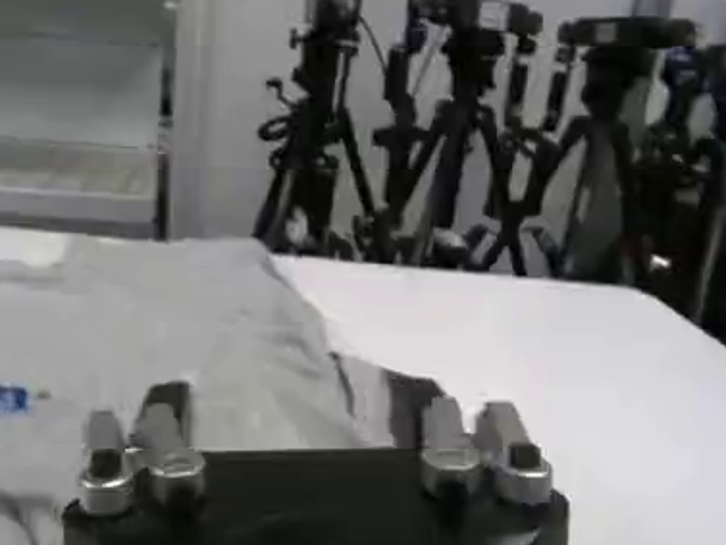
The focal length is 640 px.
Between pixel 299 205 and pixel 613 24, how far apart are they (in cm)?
63.4

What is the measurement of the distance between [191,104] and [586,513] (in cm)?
117.8

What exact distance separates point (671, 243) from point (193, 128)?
97.9 cm

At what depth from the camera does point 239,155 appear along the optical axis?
4.828 feet

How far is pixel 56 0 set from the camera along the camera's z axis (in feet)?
3.716

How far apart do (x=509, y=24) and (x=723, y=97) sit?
446 mm

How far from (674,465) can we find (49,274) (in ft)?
1.397

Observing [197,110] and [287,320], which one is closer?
[287,320]

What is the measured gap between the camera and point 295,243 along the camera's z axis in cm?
108.0

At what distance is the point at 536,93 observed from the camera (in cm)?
154.0

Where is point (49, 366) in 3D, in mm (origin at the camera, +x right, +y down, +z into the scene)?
(-180, 54, 346)

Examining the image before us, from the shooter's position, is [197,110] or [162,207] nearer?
[162,207]

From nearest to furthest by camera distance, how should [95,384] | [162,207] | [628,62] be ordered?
[95,384], [162,207], [628,62]

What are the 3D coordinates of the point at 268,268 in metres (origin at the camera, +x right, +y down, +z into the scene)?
(-0.080, -0.003, 0.529)

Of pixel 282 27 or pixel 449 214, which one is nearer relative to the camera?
pixel 449 214

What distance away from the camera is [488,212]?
1326 millimetres

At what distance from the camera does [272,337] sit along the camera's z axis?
1.308 ft

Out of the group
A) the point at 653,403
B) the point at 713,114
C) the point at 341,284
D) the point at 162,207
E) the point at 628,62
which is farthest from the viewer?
the point at 713,114

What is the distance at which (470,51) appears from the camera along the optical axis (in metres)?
1.116

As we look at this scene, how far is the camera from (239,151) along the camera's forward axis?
57.84 inches

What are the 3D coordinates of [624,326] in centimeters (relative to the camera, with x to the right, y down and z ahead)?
(20.8, 4.3, 54.4)

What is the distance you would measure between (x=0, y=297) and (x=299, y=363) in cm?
22.0

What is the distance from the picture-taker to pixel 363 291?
0.536 m
